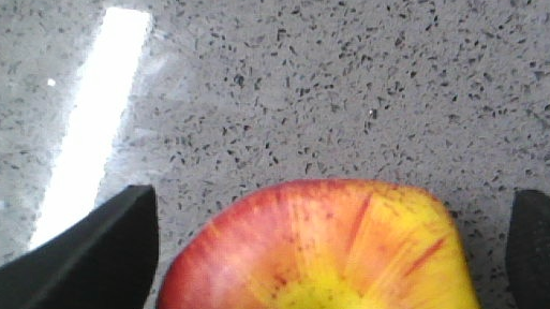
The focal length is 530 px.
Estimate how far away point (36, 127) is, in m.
0.166
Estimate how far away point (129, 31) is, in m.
0.174
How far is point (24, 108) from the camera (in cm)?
16.8
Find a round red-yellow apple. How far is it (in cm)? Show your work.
Pixel: (323, 293)
Edges: (167, 274), (467, 274)
Span in the image = 467 − 167 = 300 px
Real span ≈ 5.5 cm
Depth = focal length × real span ÷ span in the image = 530 × 5.5 ÷ 300 = 9.7 cm
